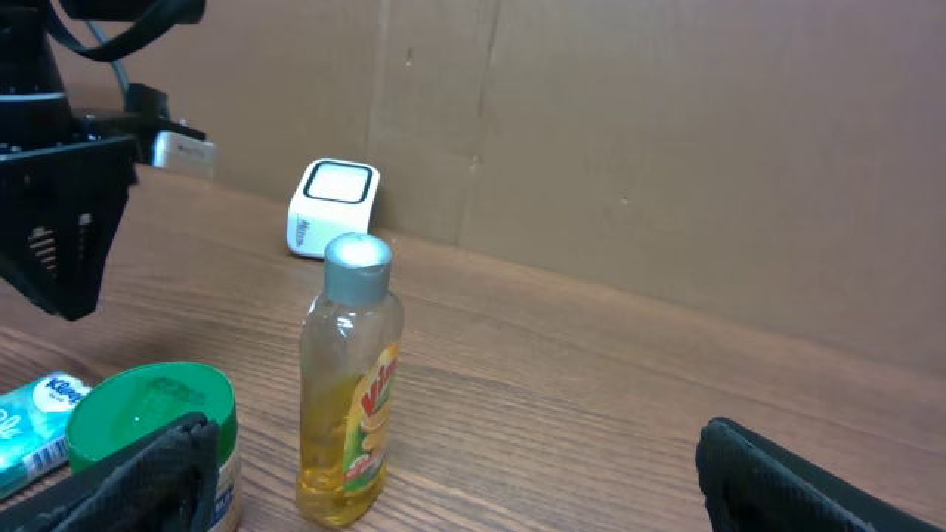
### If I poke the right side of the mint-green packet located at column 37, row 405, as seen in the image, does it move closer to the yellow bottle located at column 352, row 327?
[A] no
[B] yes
A

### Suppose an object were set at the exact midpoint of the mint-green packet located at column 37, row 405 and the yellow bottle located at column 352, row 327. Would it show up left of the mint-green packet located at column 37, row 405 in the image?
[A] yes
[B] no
B

